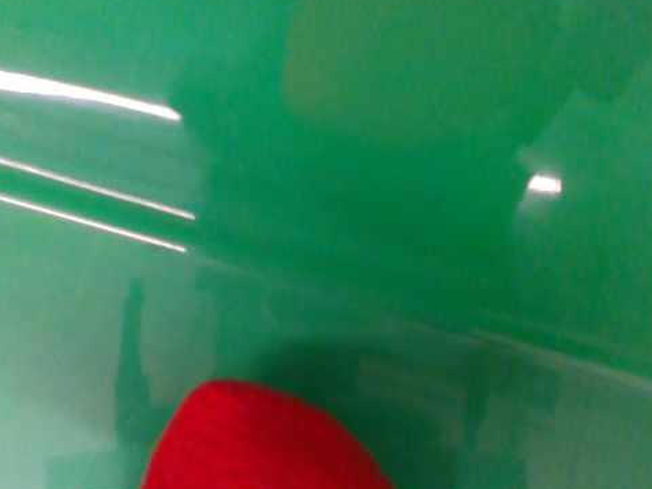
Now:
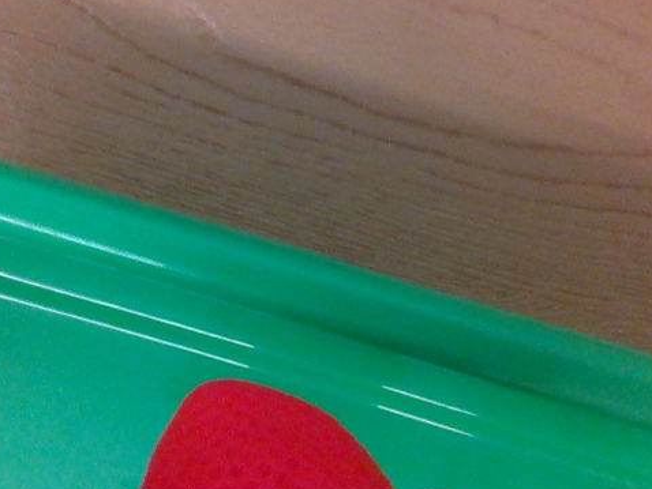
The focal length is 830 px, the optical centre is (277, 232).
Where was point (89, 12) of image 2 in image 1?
out of view
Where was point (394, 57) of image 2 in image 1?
out of view
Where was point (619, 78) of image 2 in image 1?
out of view
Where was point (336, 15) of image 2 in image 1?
out of view
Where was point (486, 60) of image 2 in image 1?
out of view
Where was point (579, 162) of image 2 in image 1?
out of view
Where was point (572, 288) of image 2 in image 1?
out of view
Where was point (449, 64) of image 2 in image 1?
out of view
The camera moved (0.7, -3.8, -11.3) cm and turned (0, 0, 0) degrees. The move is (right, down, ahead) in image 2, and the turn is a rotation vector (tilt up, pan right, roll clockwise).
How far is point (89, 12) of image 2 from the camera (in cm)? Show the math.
Same point in image 1: out of view, so can't triangulate
Depth: about 28.7 cm
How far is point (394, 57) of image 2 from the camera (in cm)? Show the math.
Same point in image 1: out of view, so can't triangulate
Depth: about 28.5 cm
